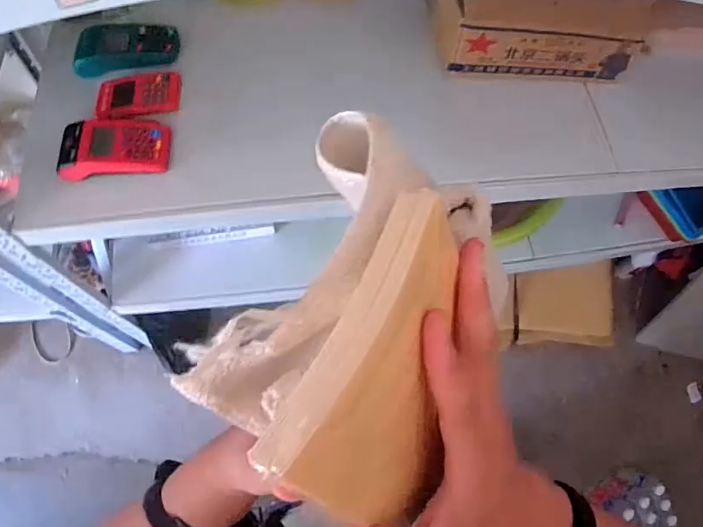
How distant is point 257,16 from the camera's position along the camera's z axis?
77.6 cm

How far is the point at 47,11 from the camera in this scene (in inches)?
11.99

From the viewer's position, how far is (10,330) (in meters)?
1.374

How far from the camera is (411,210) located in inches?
8.34

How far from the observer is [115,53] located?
0.707 meters

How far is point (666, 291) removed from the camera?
4.849 feet

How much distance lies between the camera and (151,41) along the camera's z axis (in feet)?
2.365

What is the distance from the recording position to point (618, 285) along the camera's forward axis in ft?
5.010

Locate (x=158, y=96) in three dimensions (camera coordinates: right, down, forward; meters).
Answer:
(-0.278, -0.246, 0.706)

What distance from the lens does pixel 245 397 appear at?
228 millimetres

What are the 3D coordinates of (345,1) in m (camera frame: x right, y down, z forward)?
(0.002, -0.438, 0.807)
